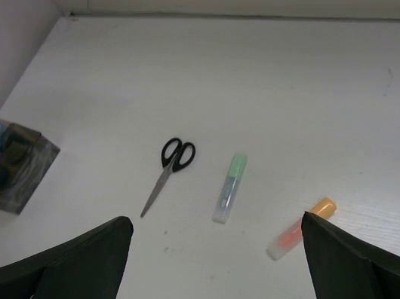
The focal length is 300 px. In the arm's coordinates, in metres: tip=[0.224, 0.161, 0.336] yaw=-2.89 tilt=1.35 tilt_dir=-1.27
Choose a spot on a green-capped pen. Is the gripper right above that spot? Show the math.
Green-capped pen: pixel (230, 197)
Where the gripper would land: (273, 294)
Error right in the image ≈ -0.056 m
Error up in the image ≈ 0.149 m
Image right, in the arm's axes = (cos(yaw), sin(yaw)) = (cos(-2.89), sin(-2.89)) = (-0.969, -0.249)
Image up, in the arm's axes = (-sin(yaw), cos(yaw)) = (0.249, -0.969)
Move = error right * image right + error up * image up = -0.056 * (-0.969, -0.249) + 0.149 * (0.249, -0.969) = (0.091, -0.130) m
New position = tip + move = (0.224, 0.161) + (0.091, -0.130) = (0.315, 0.031) m
Length of the move = sqrt(0.091^2 + (-0.130)^2) = 0.159 m
Lined up (within 0.02 m)? 0.159 >= 0.02, so no
